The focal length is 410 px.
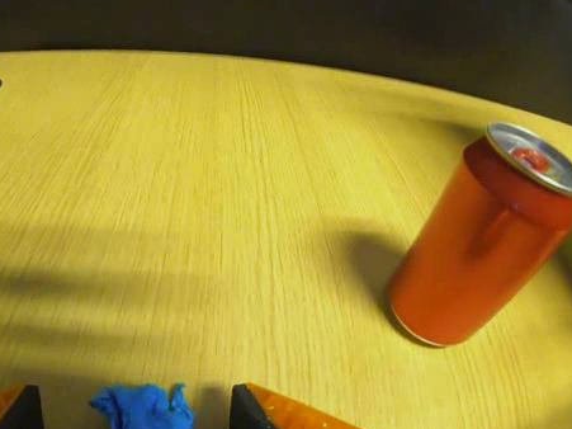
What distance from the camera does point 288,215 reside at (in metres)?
0.26

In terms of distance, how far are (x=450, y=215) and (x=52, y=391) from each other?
0.626 feet

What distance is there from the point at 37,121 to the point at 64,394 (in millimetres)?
263

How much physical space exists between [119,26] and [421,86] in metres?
0.42

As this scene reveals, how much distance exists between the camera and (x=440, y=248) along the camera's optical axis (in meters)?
0.18

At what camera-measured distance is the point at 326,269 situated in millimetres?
232

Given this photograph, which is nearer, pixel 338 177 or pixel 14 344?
pixel 14 344

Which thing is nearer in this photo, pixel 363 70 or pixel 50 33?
pixel 50 33

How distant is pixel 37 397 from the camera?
112mm

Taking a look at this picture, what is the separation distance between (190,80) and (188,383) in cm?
34.9

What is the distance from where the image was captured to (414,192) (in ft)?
1.06

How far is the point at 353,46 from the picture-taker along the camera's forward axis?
453 mm

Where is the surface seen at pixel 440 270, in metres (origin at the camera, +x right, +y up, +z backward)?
(0.075, -0.029, -0.183)

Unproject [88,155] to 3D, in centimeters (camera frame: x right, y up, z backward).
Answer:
(-13.9, 4.9, -26.3)

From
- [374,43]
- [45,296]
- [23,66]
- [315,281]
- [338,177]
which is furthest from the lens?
[374,43]

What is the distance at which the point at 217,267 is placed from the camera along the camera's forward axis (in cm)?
21.2

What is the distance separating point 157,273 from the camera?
0.20m

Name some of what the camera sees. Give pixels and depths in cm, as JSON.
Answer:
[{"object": "desktop", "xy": [107, 203], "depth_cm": 22.8}, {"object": "crumpled paper", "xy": [146, 422], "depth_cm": 12.4}]
